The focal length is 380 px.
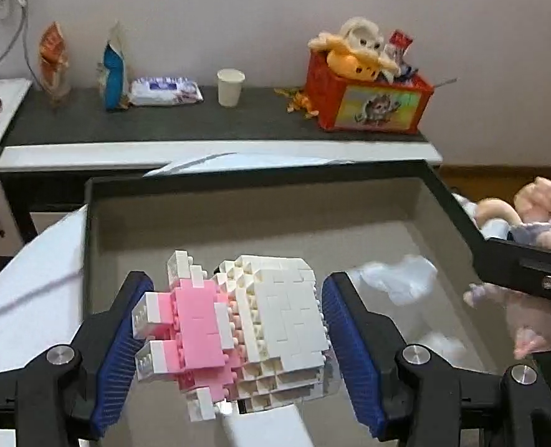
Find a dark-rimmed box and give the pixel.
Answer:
[273, 183]

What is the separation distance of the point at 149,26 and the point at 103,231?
87.2cm

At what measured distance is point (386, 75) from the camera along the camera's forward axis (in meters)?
0.992

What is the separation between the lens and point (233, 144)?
0.899 m

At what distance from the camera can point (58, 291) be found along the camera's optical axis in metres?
0.234

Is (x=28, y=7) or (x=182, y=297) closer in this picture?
(x=182, y=297)

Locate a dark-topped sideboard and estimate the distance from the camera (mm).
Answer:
[218,121], 959 mm

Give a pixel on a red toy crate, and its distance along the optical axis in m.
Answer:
[367, 95], 0.966 m

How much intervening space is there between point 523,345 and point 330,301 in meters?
0.100

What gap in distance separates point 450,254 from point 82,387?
11.91 inches

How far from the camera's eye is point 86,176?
30.84 inches

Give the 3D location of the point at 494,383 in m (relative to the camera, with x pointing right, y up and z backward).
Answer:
(0.054, -0.040, -0.077)

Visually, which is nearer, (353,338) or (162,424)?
(353,338)

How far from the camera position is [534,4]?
1.082m

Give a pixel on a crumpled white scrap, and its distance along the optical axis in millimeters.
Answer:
(392, 277), 244 millimeters

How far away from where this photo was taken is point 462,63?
4.042ft

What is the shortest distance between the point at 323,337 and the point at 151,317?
0.165 ft

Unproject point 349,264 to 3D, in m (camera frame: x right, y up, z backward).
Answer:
(0.059, -0.033, -0.301)

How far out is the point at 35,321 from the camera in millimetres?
215

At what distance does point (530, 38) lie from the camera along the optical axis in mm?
1201

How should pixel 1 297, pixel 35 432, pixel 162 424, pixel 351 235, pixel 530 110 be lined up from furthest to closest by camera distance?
pixel 530 110 → pixel 351 235 → pixel 1 297 → pixel 162 424 → pixel 35 432

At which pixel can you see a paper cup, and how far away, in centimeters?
[230, 88], 96.8 centimeters
